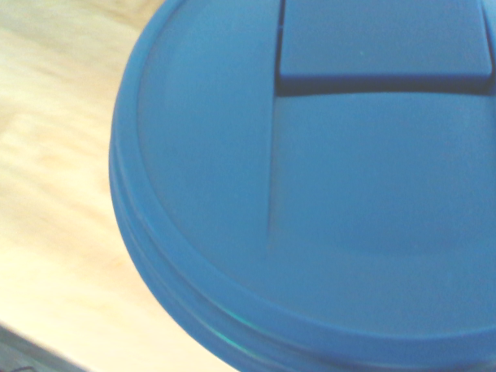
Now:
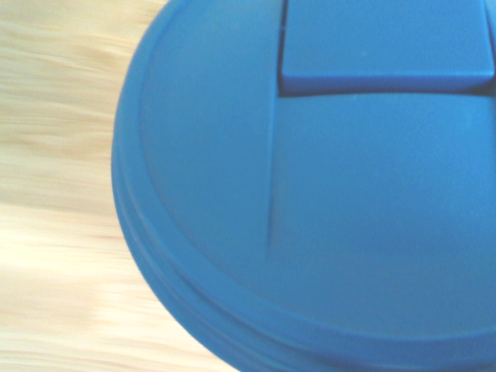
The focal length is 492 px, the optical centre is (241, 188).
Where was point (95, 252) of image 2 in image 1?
[7, 75]
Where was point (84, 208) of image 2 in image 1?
[13, 31]
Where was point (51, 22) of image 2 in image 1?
out of view
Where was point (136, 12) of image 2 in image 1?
out of view
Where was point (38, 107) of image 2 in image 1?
out of view
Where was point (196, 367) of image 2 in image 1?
[56, 210]
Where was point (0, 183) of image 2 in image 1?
out of view
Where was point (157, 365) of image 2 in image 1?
[20, 196]
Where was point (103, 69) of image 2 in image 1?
out of view
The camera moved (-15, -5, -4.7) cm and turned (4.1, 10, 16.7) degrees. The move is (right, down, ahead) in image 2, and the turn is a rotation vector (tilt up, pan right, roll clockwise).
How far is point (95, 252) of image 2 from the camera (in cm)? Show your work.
Same point in image 1: (7, 75)
Lens distortion: small
With the camera's turn undone = (7, 75) rotated by (-4.1, -10, -16.7) degrees = (-126, 193)
Shift in x = -126 - 95 = -221 px
Pixels from centre = -126 - 241 = -367 px
Depth = (focal length * move right - pixels from centre * move ahead) / shift = (492 * (-15) - (-367) * (-4.7)) / (-221) = (-7380 - 1724.9) / (-221) = -9104.9 / (-221) = 41.2 cm
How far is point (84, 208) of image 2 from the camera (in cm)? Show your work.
Same point in image 1: (13, 31)
Lens distortion: small
With the camera's turn undone = (13, 31) rotated by (-4.1, -10, -16.7) degrees = (-131, 145)
Shift in x = -131 - 84 = -215 px
Pixels from centre = -131 - 241 = -372 px
Depth = (focal length * move right - pixels from centre * move ahead) / shift = (492 * (-15) - (-372) * (-4.7)) / (-215) = (-7380 - 1748.4) / (-215) = -9128.4 / (-215) = 42.5 cm
